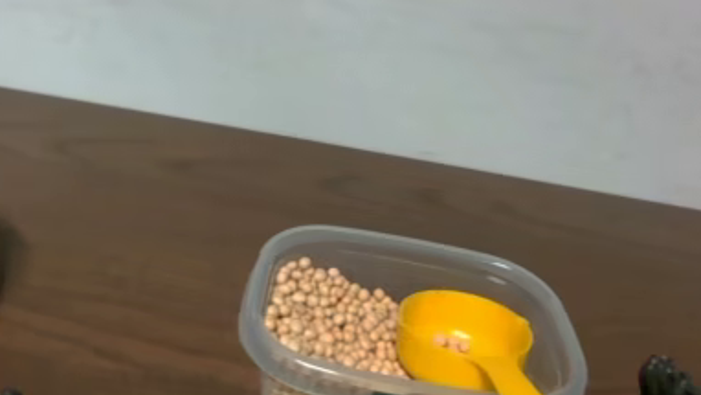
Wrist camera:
Prompt: Depth of the spot at (x=213, y=256) from the viewer? Answer in inches.
Response: 16.2

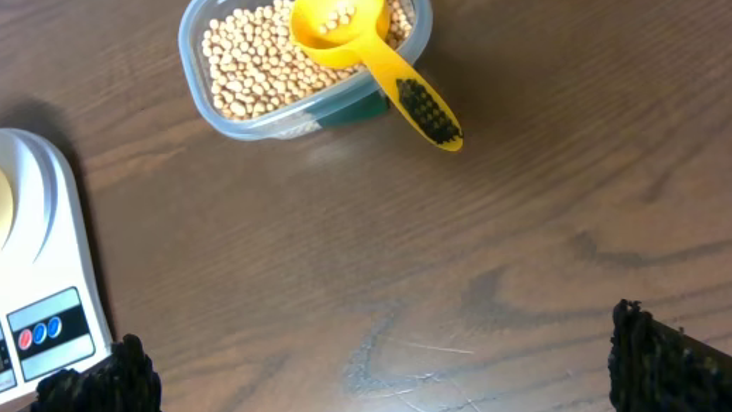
Prompt: Depth of the spot at (x=622, y=212) from the viewer? Answer in inches.
Response: 11.4

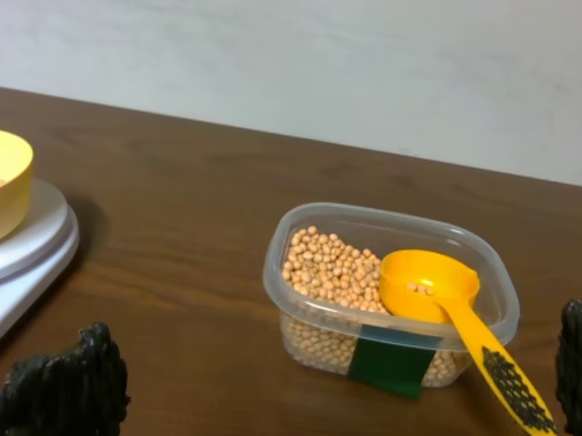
Prompt: Depth of the spot at (x=336, y=381) from the viewer? Answer in inches.
Response: 11.4

